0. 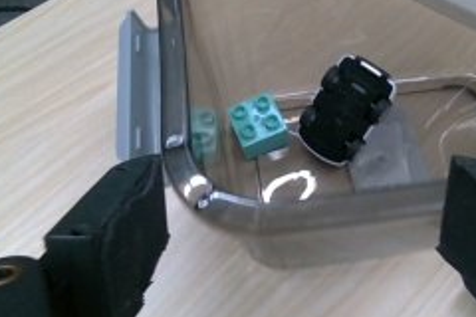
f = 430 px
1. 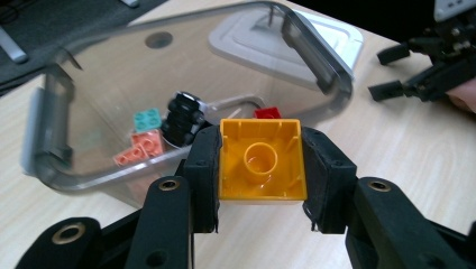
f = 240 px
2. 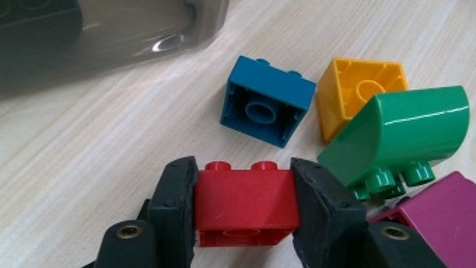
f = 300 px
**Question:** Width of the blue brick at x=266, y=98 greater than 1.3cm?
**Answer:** yes

